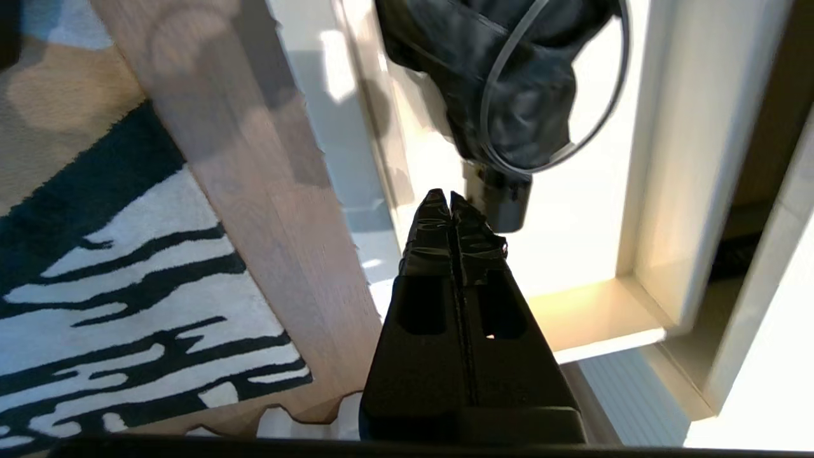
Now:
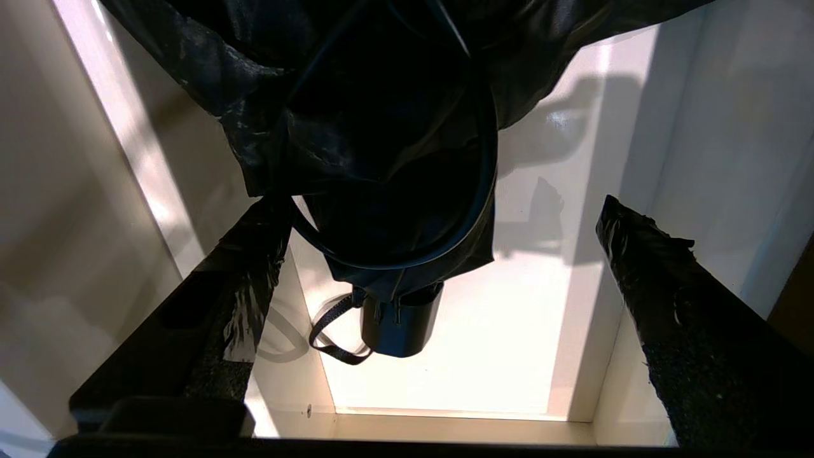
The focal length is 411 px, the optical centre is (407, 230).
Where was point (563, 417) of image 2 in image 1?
[614, 274]
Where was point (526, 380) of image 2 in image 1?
[584, 249]
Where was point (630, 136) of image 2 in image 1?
[642, 44]
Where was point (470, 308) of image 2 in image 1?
[542, 197]
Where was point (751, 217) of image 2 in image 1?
[734, 71]
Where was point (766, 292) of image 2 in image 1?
[750, 112]
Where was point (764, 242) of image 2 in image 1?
[745, 82]
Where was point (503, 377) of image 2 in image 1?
[567, 251]
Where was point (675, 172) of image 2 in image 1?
[674, 63]
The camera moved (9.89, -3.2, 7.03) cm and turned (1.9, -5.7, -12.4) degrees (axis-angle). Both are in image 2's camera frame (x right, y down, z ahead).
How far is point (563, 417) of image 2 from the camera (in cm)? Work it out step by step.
Same point in image 1: (614, 274)
Lens distortion: small
Corrected for the turn = (614, 274) rotated by (-1.9, 5.7, 12.4) degrees = (652, 341)
Parallax in x = 652 - 563 = 89 px
Pixels from centre = 652 - 407 = 245 px
Depth = (focal length × move right - pixels from centre × move ahead) / parallax = (411 × 9.89 - 245 × 7.03) / 89 = (4064.79 - 1722.35) / 89 = 2342.44 / 89 = 26.3 cm
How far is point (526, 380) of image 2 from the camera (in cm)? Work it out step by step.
Same point in image 1: (584, 249)
Lens distortion: small
Corrected for the turn = (584, 249) rotated by (-1.9, 5.7, 12.4) degrees = (625, 308)
Parallax in x = 625 - 526 = 99 px
Pixels from centre = 625 - 407 = 218 px
Depth = (focal length × move right - pixels from centre × move ahead) / parallax = (411 × 9.89 - 218 × 7.03) / 99 = (4064.79 - 1532.54) / 99 = 2532.25 / 99 = 25.6 cm
